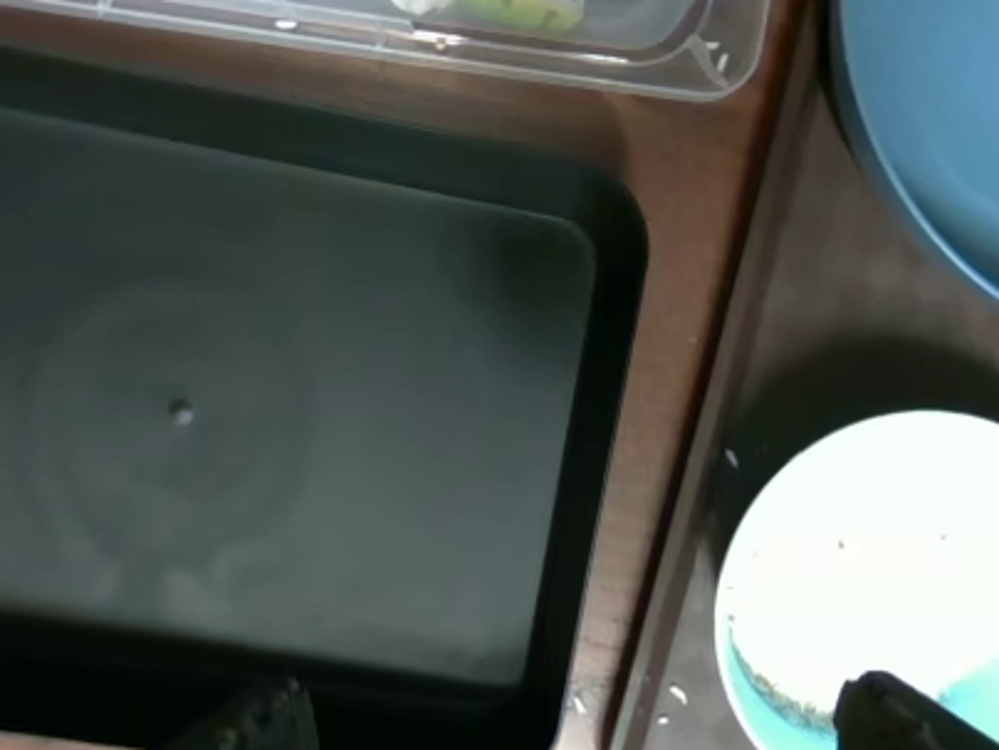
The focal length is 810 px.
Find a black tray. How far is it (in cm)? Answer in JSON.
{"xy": [204, 342], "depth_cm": 26.2}
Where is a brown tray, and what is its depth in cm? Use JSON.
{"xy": [864, 335], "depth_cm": 27.7}
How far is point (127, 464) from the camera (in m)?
0.263
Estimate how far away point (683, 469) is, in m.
0.278
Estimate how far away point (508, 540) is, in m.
0.275
